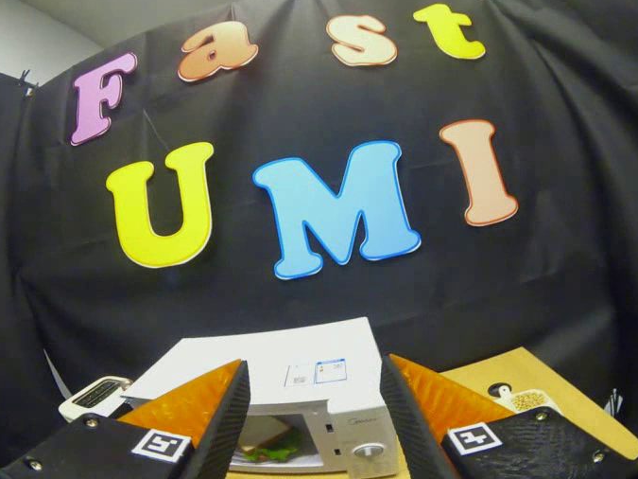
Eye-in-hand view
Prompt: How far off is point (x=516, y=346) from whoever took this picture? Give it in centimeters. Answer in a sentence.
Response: The range from the camera to point (x=516, y=346) is 63.6cm.

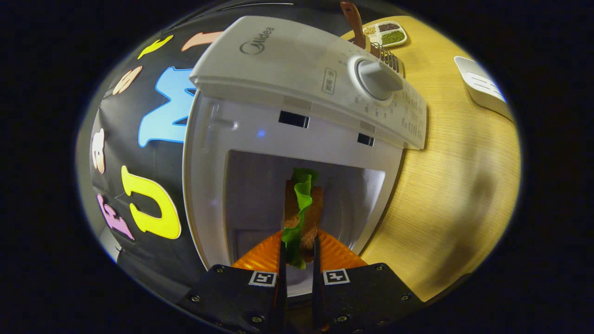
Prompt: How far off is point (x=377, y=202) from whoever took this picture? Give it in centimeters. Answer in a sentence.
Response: The range from the camera to point (x=377, y=202) is 16.7cm.

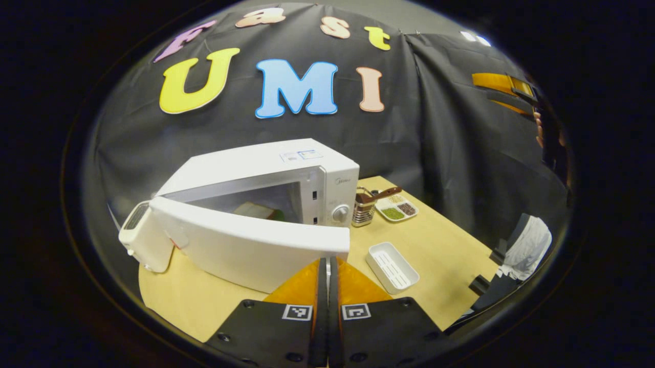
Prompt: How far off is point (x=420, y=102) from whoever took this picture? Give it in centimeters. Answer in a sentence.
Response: The range from the camera to point (x=420, y=102) is 77.9cm.

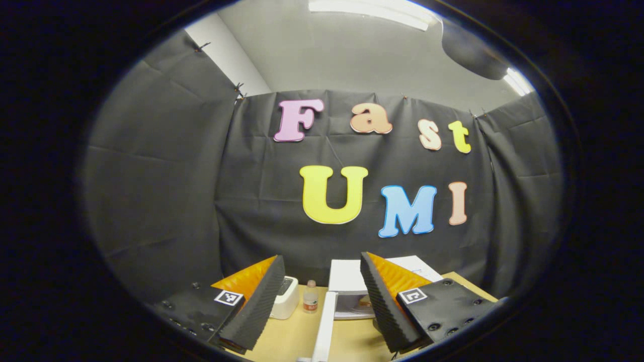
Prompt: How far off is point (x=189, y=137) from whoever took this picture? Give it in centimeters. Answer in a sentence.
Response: The range from the camera to point (x=189, y=137) is 59.4cm.

